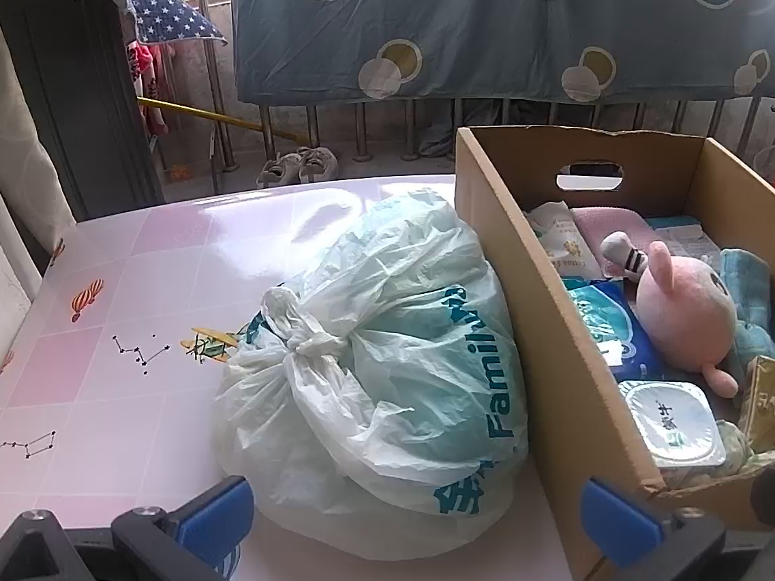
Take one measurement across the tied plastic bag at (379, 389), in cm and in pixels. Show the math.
Real size ≈ 19.0 cm
Edges: (291, 279), (490, 526)
Size in pixels = √((490 − 291)² + (526 − 279)²) = 317 px
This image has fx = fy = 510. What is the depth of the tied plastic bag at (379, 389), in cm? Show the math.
Distance from the camera = focal length × real size / size in pixels = 510 × 19.0 / 317 = 30.6 cm
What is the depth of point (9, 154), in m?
0.413
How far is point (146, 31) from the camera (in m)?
0.644
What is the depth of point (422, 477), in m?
0.259
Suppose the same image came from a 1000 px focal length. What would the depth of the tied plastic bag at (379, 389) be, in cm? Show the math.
Distance from the camera = focal length × real size / size in pixels = 1000 × 19.0 / 317 = 59.9 cm
